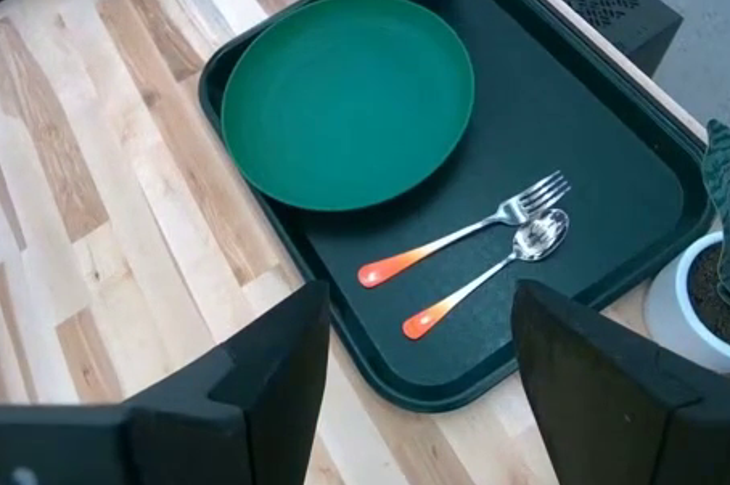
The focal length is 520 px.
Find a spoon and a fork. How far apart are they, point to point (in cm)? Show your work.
Spoon: pixel (539, 235), depth: about 46.5 cm
Fork: pixel (544, 195), depth: about 48.2 cm
Gap in the image plane: about 3.8 cm
Depth gap = 48.2 - 46.5 = 1.7 cm
Straight-line distance = sqrt(gap in the image plane^2 + depth gap^2) = sqrt(3.8^2 + 1.7^2) = 4.2 cm
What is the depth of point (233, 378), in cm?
6.4
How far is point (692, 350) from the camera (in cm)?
37.9
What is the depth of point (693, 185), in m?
0.461
